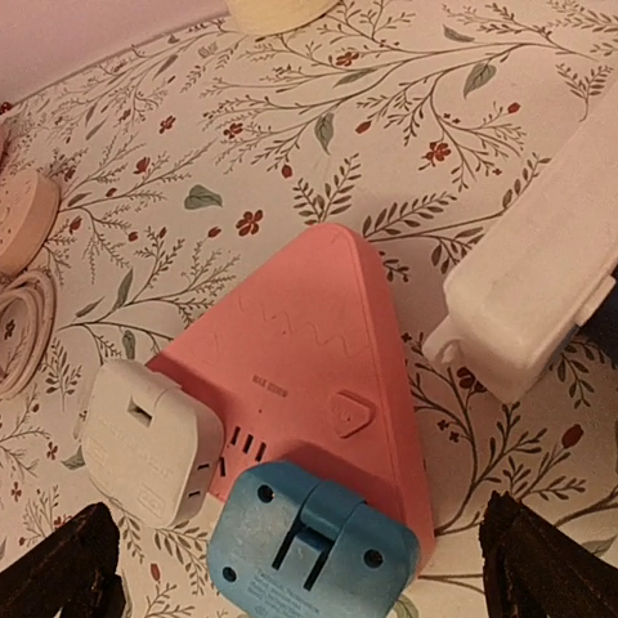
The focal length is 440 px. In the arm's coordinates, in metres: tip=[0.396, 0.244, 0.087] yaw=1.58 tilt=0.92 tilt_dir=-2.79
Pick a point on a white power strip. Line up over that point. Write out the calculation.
White power strip: pixel (537, 277)
Where the gripper would land: (340, 520)
Gap right in the image ≈ 0.061 m
Gap up in the image ≈ 0.052 m
Image right, in the arm's axes = (cos(yaw), sin(yaw)) = (cos(1.58), sin(1.58)) = (-0.009, 1.000)
Image up, in the arm's axes = (-sin(yaw), cos(yaw)) = (-1.000, -0.009)
Move = gap right × image right + gap up × image up = 0.061 × (-0.009, 1.000) + 0.052 × (-1.000, -0.009) = (-0.053, 0.061) m
Goal = tip + move = (0.396, 0.244) + (-0.053, 0.061) = (0.343, 0.305) m
Length of the move = √((-0.053)² + 0.061²) = 0.081 m
Lined up before the move (within 0.02 m)? 0.081 ≥ 0.02, so no
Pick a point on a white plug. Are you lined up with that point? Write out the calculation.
White plug: pixel (153, 440)
Where the gripper would land: (340, 520)
Gap right in the image ≈ -0.073 m
Gap up in the image ≈ 0.028 m
Image right, in the arm's axes = (cos(yaw), sin(yaw)) = (cos(1.58), sin(1.58)) = (-0.009, 1.000)
Image up, in the arm's axes = (-sin(yaw), cos(yaw)) = (-1.000, -0.009)
Move = gap right × image right + gap up × image up = -0.073 × (-0.009, 1.000) + 0.028 × (-1.000, -0.009) = (-0.027, -0.073) m
Goal = tip + move = (0.396, 0.244) + (-0.027, -0.073) = (0.369, 0.171) m
Length of the move = √((-0.027)² + (-0.073)²) = 0.078 m
Lined up (within 0.02 m)? 0.078 ≥ 0.02, so no
